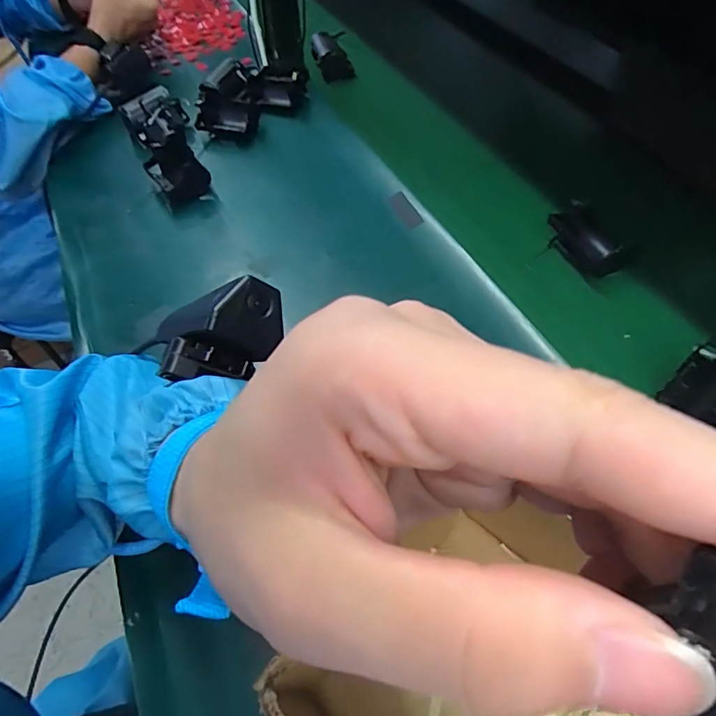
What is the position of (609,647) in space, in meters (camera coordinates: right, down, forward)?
(0.033, 0.038, 0.065)

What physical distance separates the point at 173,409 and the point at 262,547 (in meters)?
0.102

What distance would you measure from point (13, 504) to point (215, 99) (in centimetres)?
55.1

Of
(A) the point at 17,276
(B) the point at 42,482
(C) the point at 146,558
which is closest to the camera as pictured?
(B) the point at 42,482

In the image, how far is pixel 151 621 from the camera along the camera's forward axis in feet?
1.027

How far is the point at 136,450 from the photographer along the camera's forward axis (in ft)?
0.563

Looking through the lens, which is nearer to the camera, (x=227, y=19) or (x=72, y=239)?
(x=72, y=239)

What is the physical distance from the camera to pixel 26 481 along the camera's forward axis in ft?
0.806

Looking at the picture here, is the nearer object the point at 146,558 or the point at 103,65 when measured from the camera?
the point at 146,558

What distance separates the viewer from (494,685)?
0.067 meters

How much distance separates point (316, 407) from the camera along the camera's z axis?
82 mm

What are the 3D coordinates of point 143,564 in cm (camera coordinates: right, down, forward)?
(-14.4, 13.8, 33.0)

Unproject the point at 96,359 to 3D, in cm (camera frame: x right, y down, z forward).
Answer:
(-15.0, 0.1, 28.3)

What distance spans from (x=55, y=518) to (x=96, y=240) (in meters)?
0.356

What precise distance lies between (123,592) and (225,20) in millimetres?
870

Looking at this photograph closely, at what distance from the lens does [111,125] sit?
65.0cm

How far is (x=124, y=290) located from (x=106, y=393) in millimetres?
246

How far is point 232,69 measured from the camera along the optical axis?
2.115 ft

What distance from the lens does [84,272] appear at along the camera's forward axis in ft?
1.638

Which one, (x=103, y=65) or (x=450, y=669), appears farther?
(x=103, y=65)

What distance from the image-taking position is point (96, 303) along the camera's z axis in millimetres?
470

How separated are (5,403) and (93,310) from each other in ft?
0.714

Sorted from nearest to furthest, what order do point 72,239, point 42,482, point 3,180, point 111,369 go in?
point 42,482
point 111,369
point 72,239
point 3,180
